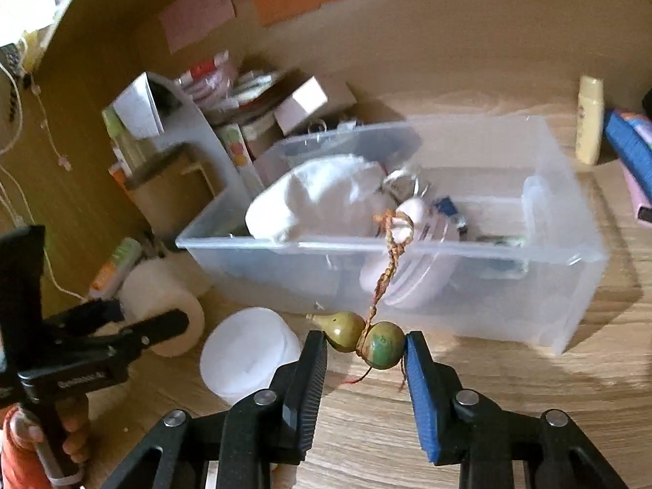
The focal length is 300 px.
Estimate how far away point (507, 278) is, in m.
0.12
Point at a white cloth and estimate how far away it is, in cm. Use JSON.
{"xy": [325, 196], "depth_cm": 16.9}
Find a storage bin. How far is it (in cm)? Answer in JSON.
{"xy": [504, 170], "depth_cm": 23.3}
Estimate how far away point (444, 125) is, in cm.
22.3
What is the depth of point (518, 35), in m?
0.22
